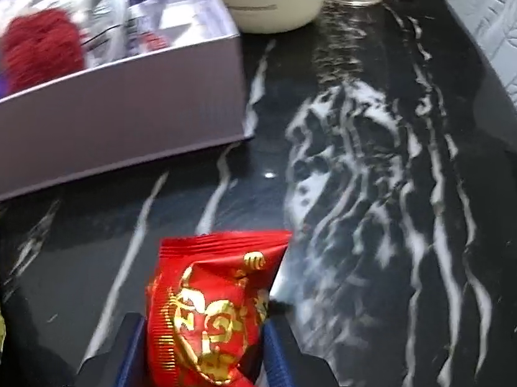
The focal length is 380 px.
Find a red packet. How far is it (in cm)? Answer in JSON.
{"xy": [212, 320], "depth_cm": 10.8}
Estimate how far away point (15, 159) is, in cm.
17.8
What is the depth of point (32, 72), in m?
0.18
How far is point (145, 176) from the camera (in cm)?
19.0
